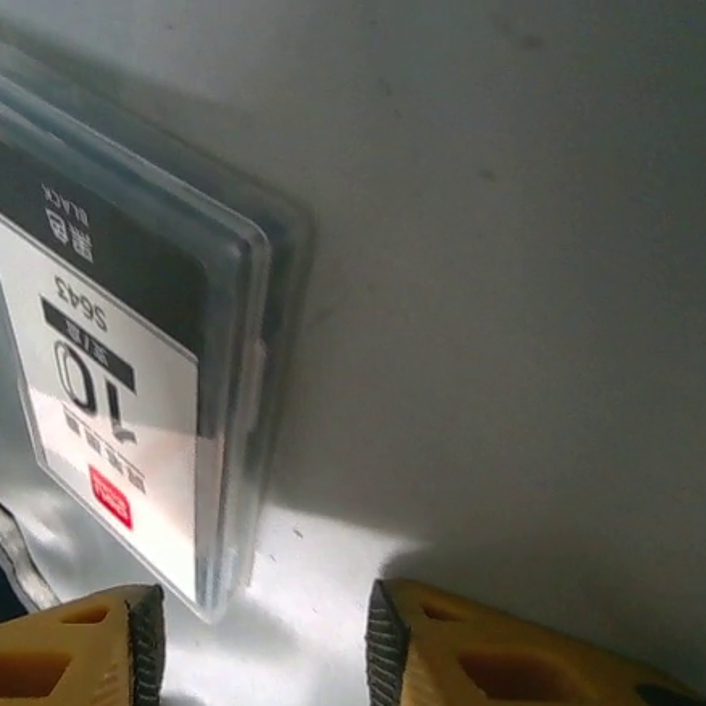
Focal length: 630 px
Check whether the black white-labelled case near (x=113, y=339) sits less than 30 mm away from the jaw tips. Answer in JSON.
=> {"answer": false}
